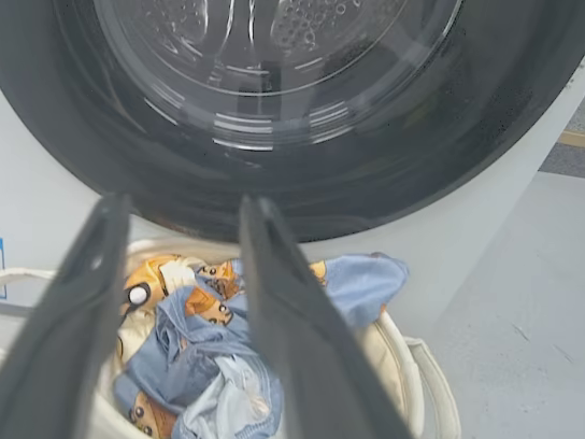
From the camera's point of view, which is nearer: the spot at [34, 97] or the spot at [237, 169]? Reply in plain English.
Of the spot at [34, 97] and the spot at [237, 169], the one in front from the camera's view is the spot at [34, 97].
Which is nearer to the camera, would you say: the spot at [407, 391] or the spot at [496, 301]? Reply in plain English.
In the depth comparison of the spot at [407, 391] and the spot at [496, 301], the closer one is the spot at [407, 391].
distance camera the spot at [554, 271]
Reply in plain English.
The estimated depth of the spot at [554, 271] from the camera is 105 cm.
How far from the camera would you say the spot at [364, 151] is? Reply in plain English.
Along the camera's viewing axis, the spot at [364, 151] is 50 cm out.
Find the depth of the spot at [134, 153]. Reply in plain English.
The spot at [134, 153] is at a depth of 47 cm.
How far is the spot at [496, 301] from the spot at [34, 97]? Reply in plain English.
From the spot at [496, 301] to the spot at [34, 97] it is 80 cm.
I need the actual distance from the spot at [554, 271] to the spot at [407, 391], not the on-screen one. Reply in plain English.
The spot at [554, 271] and the spot at [407, 391] sit about 68 cm from each other.
